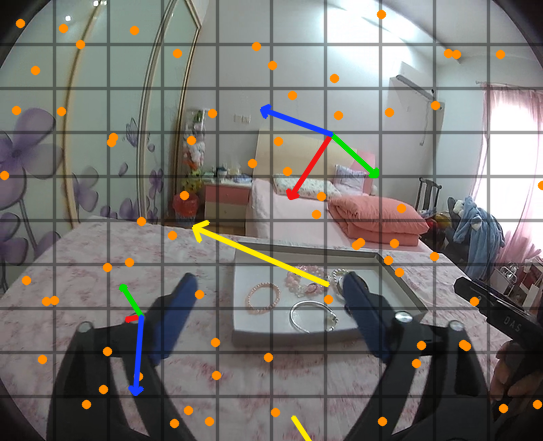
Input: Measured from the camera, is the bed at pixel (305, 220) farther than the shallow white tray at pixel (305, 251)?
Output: yes
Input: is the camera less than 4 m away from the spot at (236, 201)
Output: yes
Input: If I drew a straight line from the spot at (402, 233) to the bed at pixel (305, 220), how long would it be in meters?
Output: 0.72 m
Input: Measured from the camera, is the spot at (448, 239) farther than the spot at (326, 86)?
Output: no
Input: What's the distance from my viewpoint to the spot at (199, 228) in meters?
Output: 1.97 m
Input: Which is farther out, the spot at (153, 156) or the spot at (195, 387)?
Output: the spot at (153, 156)
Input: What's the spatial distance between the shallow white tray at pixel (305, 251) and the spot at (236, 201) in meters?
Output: 1.67 m
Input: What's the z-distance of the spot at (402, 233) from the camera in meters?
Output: 1.28 m
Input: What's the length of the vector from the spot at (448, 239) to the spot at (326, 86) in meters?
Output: 2.15 m
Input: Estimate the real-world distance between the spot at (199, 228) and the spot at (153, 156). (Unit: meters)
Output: 0.83 m
